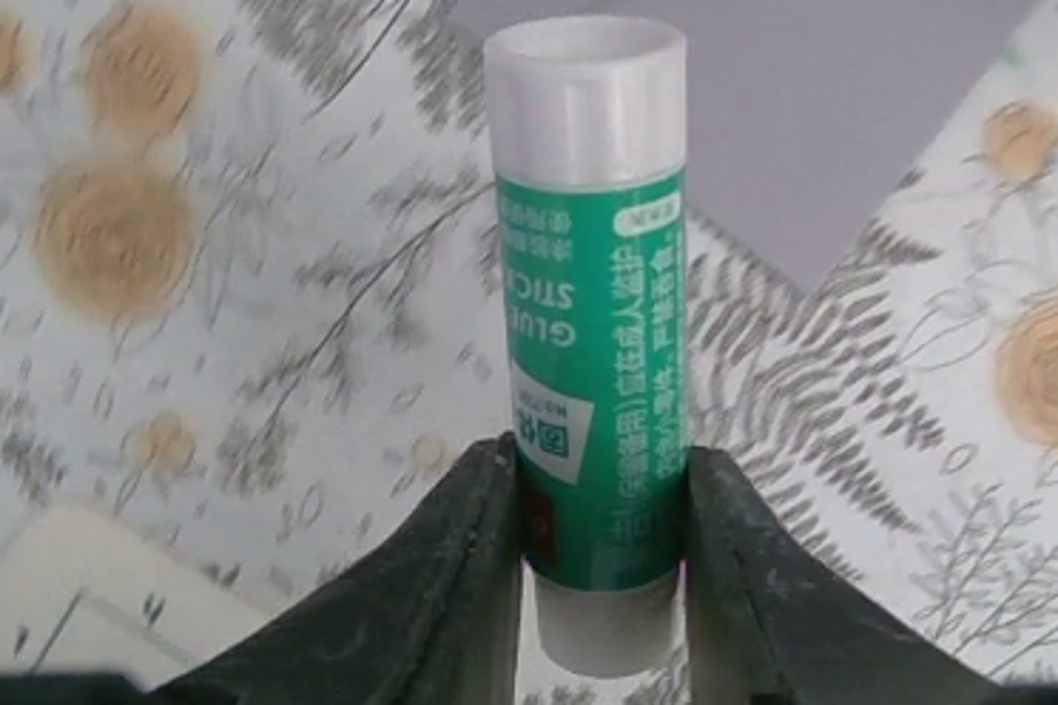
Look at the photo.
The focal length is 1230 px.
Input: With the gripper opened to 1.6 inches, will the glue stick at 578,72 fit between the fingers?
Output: yes
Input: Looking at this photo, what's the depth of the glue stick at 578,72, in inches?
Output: Depth: 4.3 inches.
